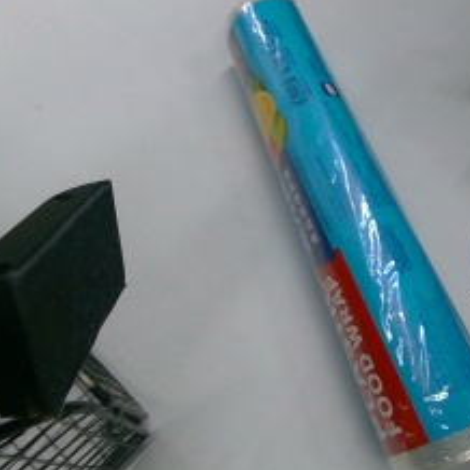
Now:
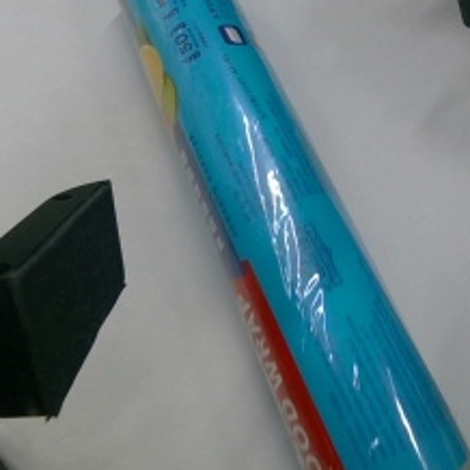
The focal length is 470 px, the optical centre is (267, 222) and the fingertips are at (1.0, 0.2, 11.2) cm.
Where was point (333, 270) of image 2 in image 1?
[404, 258]
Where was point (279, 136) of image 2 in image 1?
[364, 163]
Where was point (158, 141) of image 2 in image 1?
[257, 165]
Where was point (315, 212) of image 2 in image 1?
[391, 217]
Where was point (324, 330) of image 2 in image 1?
[398, 300]
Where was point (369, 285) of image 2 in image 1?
[430, 273]
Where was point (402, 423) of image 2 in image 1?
[456, 372]
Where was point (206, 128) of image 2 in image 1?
[309, 153]
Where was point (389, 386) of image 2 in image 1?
[446, 344]
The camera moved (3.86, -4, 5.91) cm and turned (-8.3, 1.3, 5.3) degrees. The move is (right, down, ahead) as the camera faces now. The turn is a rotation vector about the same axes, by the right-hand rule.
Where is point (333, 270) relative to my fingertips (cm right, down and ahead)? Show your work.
Match in image 1: (404, 258)
Lens distortion: small
With the camera's turn undone = (404, 258) rotated by (8.3, -1.3, -5.3) degrees = (392, 178)
Parallax in y = 178 - 270 = -92 px
Pixels from centre = 178 - 222 = -44 px
Depth = (focal length * move down - pixels from centre * move ahead) / parallax = (470 * (-4) - (-44) * 5.91) / (-92) = (-1880 - (-260.04)) / (-92) = -1619.96 / (-92) = 17.6 cm
Right of the camera = (x - centre x) * depth / focal length = (333 - 267) * 17.6 / 470 = 2.5 cm
Down from the camera = (y - centre y) * depth / focal length = (270 - 222) * 17.6 / 470 = 1.8 cm
Offset = (right, down, depth) - fingertips = (2.5, 1.8, 17.6) - (1.0, 0.2, 11.2) = (1.5, 1.6, 6.4) cm
Would the fingertips close on that exact spot? no
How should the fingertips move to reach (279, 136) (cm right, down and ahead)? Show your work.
Match in image 1: (364, 163)
Lens distortion: small
With the camera's turn undone = (364, 163) rotated by (8.3, -1.3, -5.3) degrees = (347, 84)
Parallax in x = 347 - 279 = 68 px
Pixels from centre = 347 - 267 = 80 px
Depth = (focal length * move right - pixels from centre * move ahead) / parallax = (470 * 3.86 - 80 * 5.91) / 68 = (1814.2 - 472.8) / 68 = 1341.4 / 68 = 19.7 cm
Right of the camera = (x - centre x) * depth / focal length = (279 - 267) * 19.7 / 470 = 0.5 cm
Down from the camera = (y - centre y) * depth / focal length = (136 - 222) * 19.7 / 470 = -3.6 cm
Offset = (right, down, depth) - fingertips = (0.5, -3.6, 19.7) - (1.0, 0.2, 11.2) = (-0.5, -3.8, 8.5) cm
Would the fingertips close on that exact spot? no
